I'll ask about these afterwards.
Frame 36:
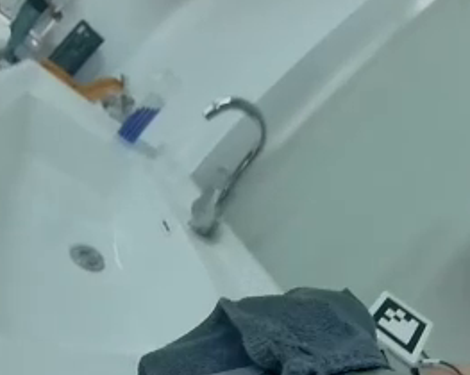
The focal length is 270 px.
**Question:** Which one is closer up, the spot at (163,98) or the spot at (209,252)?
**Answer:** spot at (209,252)

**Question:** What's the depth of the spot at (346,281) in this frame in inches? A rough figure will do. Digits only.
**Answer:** 22

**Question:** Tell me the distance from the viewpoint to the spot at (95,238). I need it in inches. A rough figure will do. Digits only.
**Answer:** 21

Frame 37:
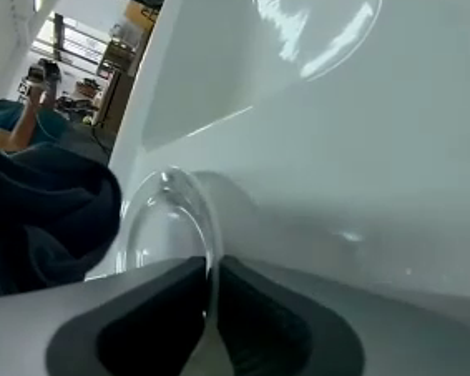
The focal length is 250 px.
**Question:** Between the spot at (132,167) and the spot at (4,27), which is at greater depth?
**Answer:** spot at (4,27)

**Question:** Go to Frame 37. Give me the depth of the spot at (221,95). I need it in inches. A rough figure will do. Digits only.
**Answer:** 15

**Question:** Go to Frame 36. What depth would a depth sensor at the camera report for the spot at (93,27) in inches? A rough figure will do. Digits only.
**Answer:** 134

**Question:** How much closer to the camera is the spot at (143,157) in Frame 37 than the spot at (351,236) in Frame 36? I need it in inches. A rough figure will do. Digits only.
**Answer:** 10

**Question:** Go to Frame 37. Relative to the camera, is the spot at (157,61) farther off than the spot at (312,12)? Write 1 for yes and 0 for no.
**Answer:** 1

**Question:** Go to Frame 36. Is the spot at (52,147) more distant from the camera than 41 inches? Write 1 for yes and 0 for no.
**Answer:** 0

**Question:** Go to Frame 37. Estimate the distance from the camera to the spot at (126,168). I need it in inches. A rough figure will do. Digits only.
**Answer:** 14

